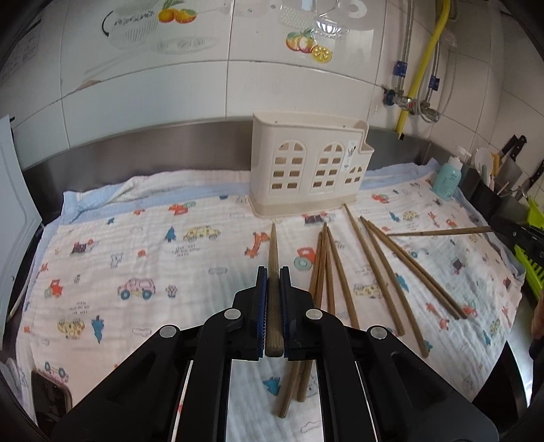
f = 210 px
Q1. Work out how far point (244, 296) is from point (407, 159). Measure in centimeters.
A1. Roughly 65.4 centimeters.

Q2. How far is point (288, 174) from where the picture was taken? Measure in centimeters.
A2. Roughly 27.3 centimeters.

Q3. How do point (244, 296) and point (407, 159) compare, which is closer to the camera?
A3. Point (244, 296).

Q4. Compared to point (237, 228), how much farther from the lens is point (408, 217)? Measure in centimeters.
A4. Roughly 6.4 centimeters.

